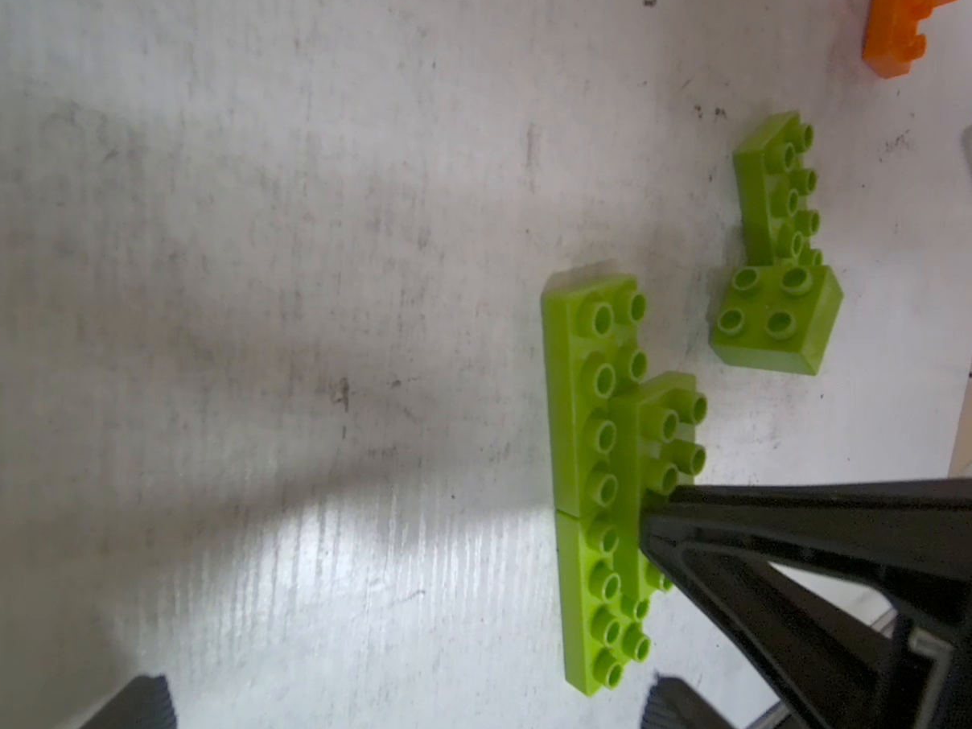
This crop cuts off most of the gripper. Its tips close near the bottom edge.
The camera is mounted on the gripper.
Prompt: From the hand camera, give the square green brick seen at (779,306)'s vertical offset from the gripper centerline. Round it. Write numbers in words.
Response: up by three centimetres

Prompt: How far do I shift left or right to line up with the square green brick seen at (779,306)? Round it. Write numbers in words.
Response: right by thirteen centimetres

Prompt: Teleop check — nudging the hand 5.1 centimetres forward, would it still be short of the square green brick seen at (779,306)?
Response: yes

